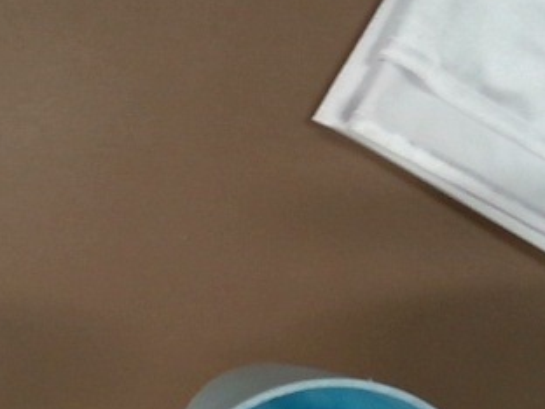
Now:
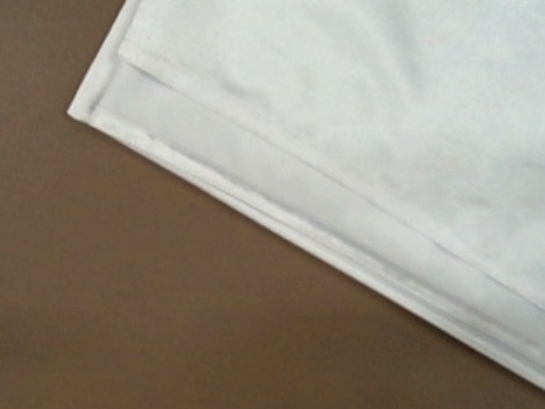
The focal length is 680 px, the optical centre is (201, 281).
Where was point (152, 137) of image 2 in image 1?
[408, 144]
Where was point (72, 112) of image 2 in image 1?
[320, 118]
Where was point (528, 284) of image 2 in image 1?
out of view
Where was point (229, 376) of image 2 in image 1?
[469, 399]
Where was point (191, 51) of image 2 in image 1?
[450, 53]
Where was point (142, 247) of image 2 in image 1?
[384, 262]
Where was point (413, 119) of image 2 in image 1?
out of view
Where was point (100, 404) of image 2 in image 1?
out of view
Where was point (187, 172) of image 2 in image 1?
[442, 181]
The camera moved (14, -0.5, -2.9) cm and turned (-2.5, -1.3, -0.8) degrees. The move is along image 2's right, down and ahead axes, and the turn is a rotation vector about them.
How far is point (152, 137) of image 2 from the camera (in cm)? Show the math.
In image 1: (408, 144)
Lens distortion: small
Corrected for the turn = (408, 144) rotated by (2.5, 1.3, 0.8) degrees = (429, 115)
Disparity in x = 429 - 152 = 277 px
Pixels from centre = 429 - 201 = 228 px
Depth = (focal length * move right - pixels from centre * move ahead) / disparity = (680 * 14 - 228 * (-2.9)) / 277 = (9520 - (-661.2)) / 277 = 10181.2 / 277 = 36.8 cm
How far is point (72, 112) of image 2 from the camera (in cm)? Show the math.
In image 1: (320, 118)
Lens distortion: small
Corrected for the turn = (320, 118) rotated by (2.5, 1.3, 0.8) degrees = (340, 87)
Disparity in x = 340 - 72 = 268 px
Pixels from centre = 340 - 201 = 139 px
Depth = (focal length * move right - pixels from centre * move ahead) / disparity = (680 * 14 - 139 * (-2.9)) / 268 = (9520 - (-403.1)) / 268 = 9923.1 / 268 = 37.0 cm
